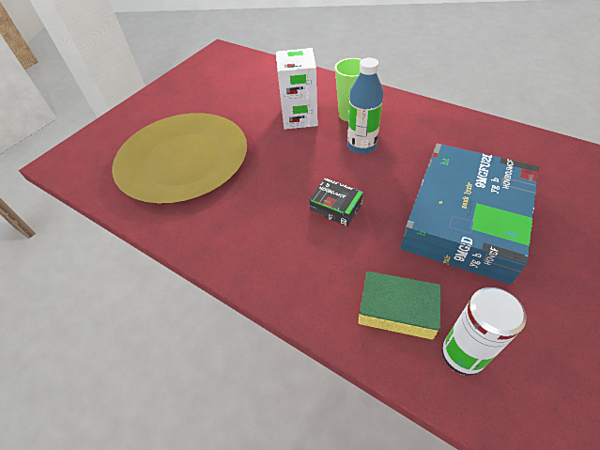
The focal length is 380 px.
> The bottle at [365, 108] — depth, in centimetres?
about 65.2 centimetres
> For the log: distance between the can at [483, 331] and the bottle at [365, 108], in centimetres?
about 42.0 centimetres
> Now find how far the sponge at [401, 304] is from the box at [474, 213]. (Unit: centimetres)
about 18.2 centimetres
> Distance between the point at [56, 221] and the point at [281, 69] please
(Unit: centimetres)
about 159.3 centimetres
> What distance separates the point at [325, 87] from the point at [383, 47], in centimetres?
about 203.7 centimetres
> Judging by depth only, is the sponge at [401, 304] nearer to the viewer than the can at [483, 331]? Yes or no?
no
> Tell me how far into the scene the box at [474, 213] sits, measured from the camera. (Unit: centimetres)
about 55.1 centimetres
